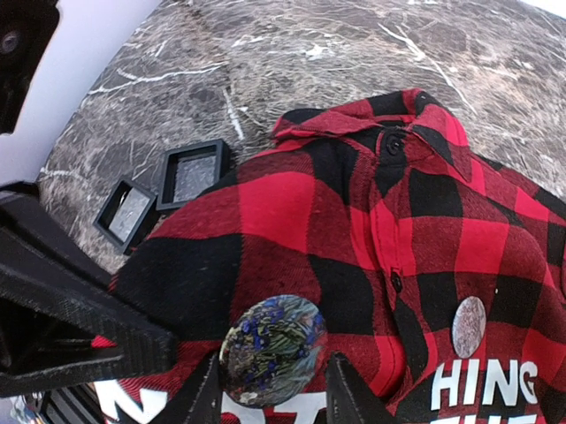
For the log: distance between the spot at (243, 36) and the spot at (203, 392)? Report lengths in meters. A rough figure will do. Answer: The actual distance between the spot at (243, 36) and the spot at (203, 392) is close to 0.42 meters.
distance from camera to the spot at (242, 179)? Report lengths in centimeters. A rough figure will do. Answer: From the viewpoint of this photo, the spot at (242, 179) is 14 centimeters away.
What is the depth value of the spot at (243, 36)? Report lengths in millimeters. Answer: Along the camera's viewing axis, the spot at (243, 36) is 367 millimeters out.
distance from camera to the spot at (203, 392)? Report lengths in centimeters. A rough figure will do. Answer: The range from the camera to the spot at (203, 392) is 7 centimeters.
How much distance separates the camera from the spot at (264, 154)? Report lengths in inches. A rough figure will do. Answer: The spot at (264, 154) appears at a camera distance of 6 inches.
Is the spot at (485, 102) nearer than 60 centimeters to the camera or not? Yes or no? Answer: yes
